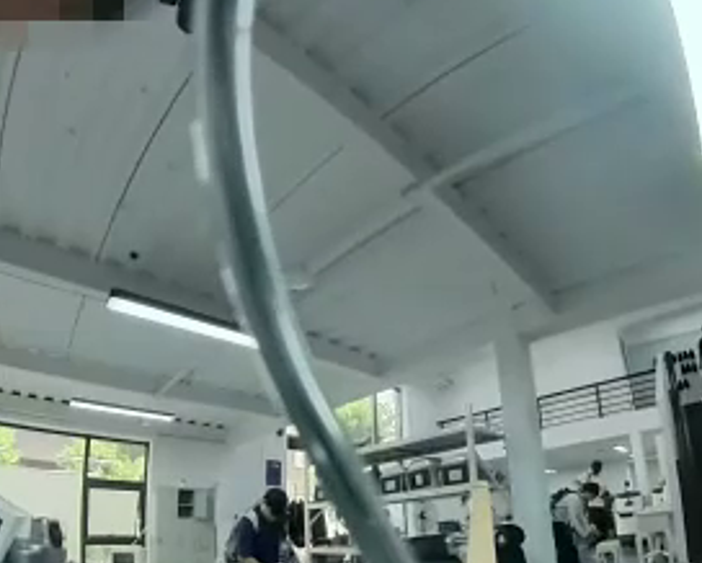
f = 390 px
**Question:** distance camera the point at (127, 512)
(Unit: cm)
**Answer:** Its depth is about 489.7cm.

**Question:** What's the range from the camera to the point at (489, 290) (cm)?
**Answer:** It's 284.3cm away.

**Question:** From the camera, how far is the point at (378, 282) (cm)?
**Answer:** 288.0cm.

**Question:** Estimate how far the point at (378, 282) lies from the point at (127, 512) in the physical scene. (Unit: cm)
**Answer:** 503.4cm

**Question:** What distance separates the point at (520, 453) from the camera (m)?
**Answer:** The point at (520, 453) sits about 2.408m away.

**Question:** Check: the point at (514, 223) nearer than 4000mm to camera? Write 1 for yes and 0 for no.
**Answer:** 1

